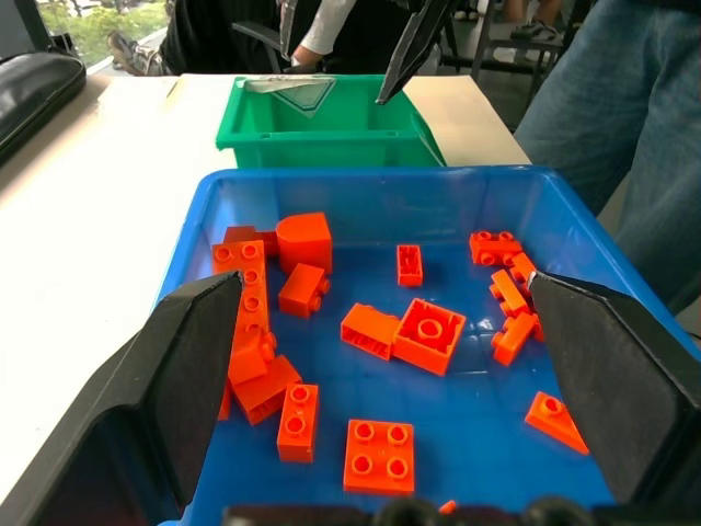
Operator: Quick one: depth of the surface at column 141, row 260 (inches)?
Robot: The surface at column 141, row 260 sits about 12.1 in away.
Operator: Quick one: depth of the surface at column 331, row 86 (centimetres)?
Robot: 37.4 cm from the camera.
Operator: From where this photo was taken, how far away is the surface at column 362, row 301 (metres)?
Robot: Estimated at 0.272 m.
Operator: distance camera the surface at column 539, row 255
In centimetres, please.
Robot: 28.9 cm from the camera.
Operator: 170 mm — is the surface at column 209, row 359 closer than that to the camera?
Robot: Yep
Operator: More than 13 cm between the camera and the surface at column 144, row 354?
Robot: Nope
